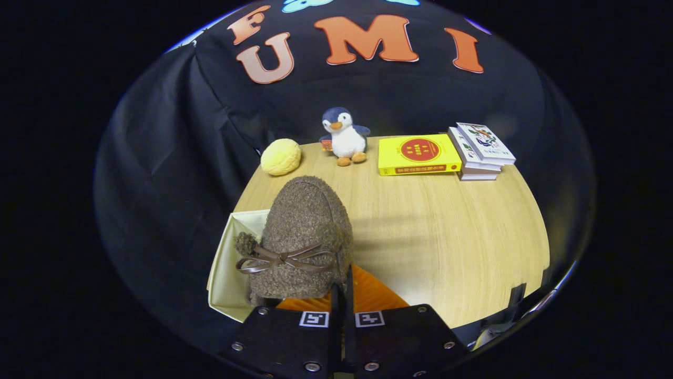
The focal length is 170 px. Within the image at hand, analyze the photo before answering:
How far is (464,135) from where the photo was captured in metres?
0.49

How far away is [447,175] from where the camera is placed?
0.48 meters

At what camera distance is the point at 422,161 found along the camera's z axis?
47.4 cm

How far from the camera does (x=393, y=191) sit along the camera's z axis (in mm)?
494

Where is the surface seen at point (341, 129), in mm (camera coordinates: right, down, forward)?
(-2, -257, 538)

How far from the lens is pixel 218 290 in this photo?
0.24 metres

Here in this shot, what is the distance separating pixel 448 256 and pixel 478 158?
0.37 meters

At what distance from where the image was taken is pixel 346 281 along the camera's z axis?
0.11 metres

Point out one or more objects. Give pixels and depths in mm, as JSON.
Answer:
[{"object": "wooden table", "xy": [447, 237], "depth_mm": 366}, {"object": "yellow book", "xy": [419, 154], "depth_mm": 499}, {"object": "brown fuzzy shoe", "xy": [305, 231], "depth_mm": 127}, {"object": "yellow bun-shaped toy", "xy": [281, 157], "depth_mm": 594}, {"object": "cream storage box", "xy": [223, 263], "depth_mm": 285}, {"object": "plush penguin", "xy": [345, 136], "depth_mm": 557}]

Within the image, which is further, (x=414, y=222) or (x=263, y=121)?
(x=263, y=121)

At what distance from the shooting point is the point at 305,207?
0.14 m

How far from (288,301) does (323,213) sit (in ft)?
0.27

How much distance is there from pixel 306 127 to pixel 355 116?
0.905 ft

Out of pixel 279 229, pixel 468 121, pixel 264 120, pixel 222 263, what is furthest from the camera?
pixel 264 120

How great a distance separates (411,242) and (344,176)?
32.8 cm

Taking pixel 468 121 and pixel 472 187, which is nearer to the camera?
pixel 472 187

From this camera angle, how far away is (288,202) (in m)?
0.15

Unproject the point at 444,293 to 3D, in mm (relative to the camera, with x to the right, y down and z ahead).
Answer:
(234, 254, 280)
